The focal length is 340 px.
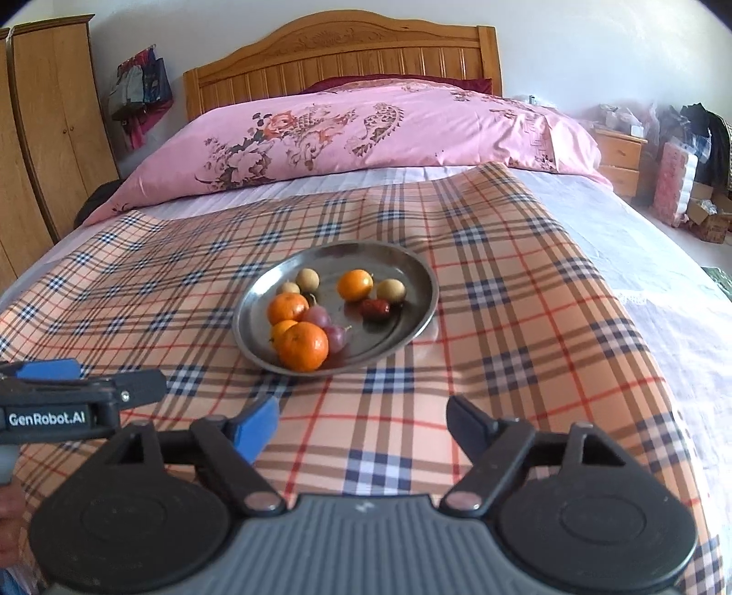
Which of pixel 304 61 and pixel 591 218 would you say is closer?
pixel 591 218

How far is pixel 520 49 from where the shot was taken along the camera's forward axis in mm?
1387

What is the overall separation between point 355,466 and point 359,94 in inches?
44.38

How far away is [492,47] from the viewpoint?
4.544 feet

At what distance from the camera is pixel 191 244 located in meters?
0.587

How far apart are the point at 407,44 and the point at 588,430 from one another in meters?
2.123

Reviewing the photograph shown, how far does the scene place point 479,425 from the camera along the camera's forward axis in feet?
0.326

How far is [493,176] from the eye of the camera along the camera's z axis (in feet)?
1.803

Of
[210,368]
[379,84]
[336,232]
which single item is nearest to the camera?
[210,368]

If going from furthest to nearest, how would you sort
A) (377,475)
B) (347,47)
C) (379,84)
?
(347,47), (379,84), (377,475)

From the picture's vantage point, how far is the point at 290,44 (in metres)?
1.490

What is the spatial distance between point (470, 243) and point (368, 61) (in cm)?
181.8

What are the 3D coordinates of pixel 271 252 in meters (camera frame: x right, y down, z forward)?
(-0.138, -0.101, 0.483)

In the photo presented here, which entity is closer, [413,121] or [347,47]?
[413,121]

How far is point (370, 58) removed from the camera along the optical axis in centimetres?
152.9

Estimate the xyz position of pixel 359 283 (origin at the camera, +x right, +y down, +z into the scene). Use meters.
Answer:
(-0.006, -0.039, 0.354)

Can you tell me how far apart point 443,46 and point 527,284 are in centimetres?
191.9

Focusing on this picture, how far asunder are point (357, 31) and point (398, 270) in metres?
1.916

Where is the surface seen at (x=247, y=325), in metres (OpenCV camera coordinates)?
(-0.122, 0.004, 0.341)

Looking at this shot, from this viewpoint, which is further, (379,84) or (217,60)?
(217,60)

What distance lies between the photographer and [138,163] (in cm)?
197.7

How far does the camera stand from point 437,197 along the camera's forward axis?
1.839ft

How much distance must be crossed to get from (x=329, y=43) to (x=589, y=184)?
1.662 m
